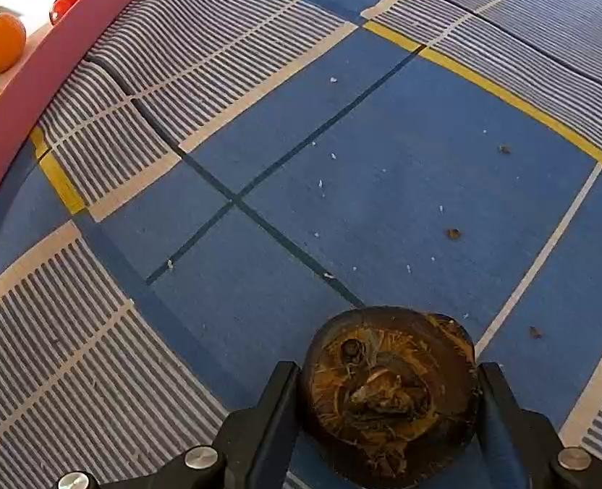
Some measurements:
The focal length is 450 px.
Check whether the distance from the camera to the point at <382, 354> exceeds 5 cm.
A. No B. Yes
B. Yes
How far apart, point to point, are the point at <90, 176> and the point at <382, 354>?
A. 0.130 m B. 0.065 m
A. 0.130 m
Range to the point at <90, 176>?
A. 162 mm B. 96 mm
A. 162 mm
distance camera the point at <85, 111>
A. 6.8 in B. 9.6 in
A. 6.8 in
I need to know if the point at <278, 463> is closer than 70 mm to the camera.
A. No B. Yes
A. No
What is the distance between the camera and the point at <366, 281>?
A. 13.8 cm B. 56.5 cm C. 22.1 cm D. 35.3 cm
A. 13.8 cm
